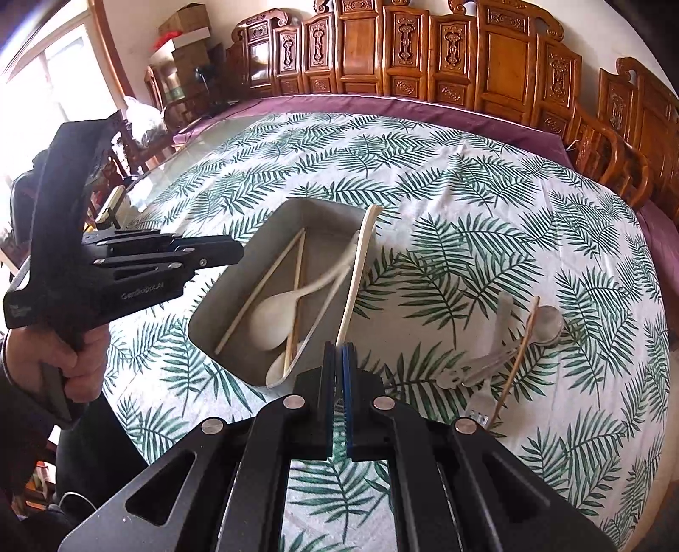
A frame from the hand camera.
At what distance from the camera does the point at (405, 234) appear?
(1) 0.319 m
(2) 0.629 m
(1)
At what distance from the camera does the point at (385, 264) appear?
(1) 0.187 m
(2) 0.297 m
(2)
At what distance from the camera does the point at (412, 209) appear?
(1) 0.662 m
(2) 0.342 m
(2)
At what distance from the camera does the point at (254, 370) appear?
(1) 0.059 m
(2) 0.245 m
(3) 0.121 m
(2)
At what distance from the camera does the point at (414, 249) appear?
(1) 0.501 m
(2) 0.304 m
(2)
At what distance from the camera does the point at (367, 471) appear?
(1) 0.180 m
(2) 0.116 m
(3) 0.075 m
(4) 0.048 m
(1)
